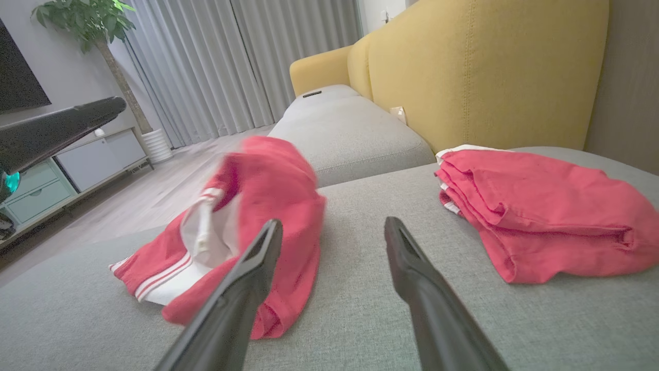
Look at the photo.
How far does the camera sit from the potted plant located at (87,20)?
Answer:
The depth is 232.8 centimetres.
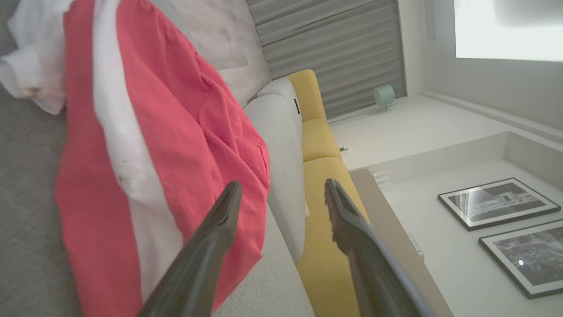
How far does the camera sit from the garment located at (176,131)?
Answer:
The depth is 13.9 centimetres.
